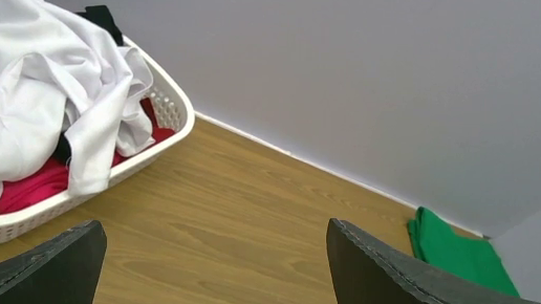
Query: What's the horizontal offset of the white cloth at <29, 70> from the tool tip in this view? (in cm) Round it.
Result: The lateral shift required before the jaws line up with the white cloth at <29, 70> is 19 cm to the left.
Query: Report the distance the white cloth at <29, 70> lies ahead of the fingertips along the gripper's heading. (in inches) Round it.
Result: Projected onto the approach axis, the distance from the fingertips to the white cloth at <29, 70> comes to 10 in.
